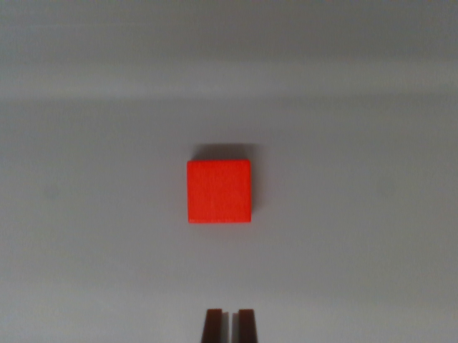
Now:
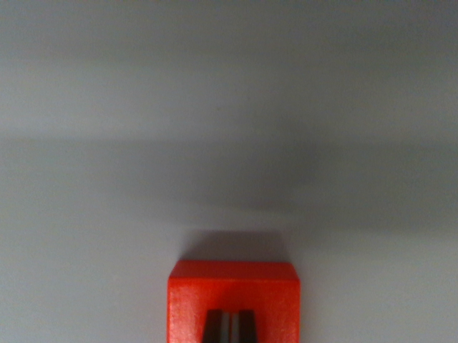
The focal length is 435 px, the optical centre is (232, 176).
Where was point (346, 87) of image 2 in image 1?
[270, 69]
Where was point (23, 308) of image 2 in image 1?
[114, 187]
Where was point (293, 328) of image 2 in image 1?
[247, 182]
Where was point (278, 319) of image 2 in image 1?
[239, 178]
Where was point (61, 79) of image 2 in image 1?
[131, 71]
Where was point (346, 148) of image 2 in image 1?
[271, 99]
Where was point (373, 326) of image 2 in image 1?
[289, 188]
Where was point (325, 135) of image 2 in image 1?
[261, 93]
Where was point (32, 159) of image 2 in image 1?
[117, 111]
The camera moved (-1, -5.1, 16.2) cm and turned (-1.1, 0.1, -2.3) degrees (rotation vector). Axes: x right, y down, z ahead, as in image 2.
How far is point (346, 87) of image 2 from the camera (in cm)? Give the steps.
Match in image 1: (270, 69)
Lens distortion: small
Corrected for the turn = (270, 69) rotated by (1.1, -0.1, 2.3) degrees = (274, 62)
Disparity in x = 274 - 346 = -72 px
Pixels from centre = 274 - 232 = 42 px
Depth = (focal length × move right - pixels from centre × move ahead) / disparity = (435 × (-1) - 42 × 16.2) / (-72) = (-435 - 680.4) / (-72) = -1115.4 / (-72) = 15.5 cm
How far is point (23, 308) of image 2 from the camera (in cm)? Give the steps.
Match in image 1: (114, 187)
Lens distortion: small
Corrected for the turn = (114, 187) rotated by (1.1, -0.1, 2.3) degrees = (113, 174)
Disparity in y = 174 - 308 = -134 px
Pixels from centre = 174 - 176 = -2 px
Depth = (focal length × move down - pixels from centre × move ahead) / disparity = (435 × (-5.1) - (-2) × 16.2) / (-134) = (-2218.5 - (-32.4)) / (-134) = -2186.1 / (-134) = 16.3 cm
